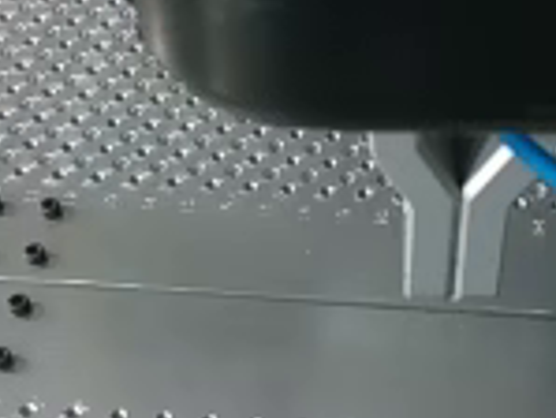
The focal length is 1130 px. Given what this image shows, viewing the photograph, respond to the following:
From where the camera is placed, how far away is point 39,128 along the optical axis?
62.5 centimetres

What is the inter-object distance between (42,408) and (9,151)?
0.534 feet

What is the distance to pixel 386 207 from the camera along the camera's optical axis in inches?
22.82

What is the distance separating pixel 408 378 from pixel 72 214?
0.632ft

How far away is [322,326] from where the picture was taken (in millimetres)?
532

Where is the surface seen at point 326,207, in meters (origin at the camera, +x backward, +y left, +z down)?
(-0.581, -0.025, -0.001)

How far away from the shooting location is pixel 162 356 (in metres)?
0.53

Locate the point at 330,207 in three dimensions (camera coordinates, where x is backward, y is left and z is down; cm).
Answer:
(-58.1, -2.7, -0.1)

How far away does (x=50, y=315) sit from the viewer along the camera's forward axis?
54.4cm

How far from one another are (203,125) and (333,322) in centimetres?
15.0

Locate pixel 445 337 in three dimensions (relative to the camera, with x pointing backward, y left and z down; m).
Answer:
(-0.525, -0.078, 0.060)

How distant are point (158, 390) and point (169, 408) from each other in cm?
1.1

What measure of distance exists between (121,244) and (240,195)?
0.07 metres

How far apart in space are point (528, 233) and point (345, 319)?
4.21 inches

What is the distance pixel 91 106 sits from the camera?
2.084ft

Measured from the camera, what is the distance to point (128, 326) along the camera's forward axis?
53.7 cm

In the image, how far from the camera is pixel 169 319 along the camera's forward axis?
1.770 ft

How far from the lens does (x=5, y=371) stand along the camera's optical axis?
52.5cm
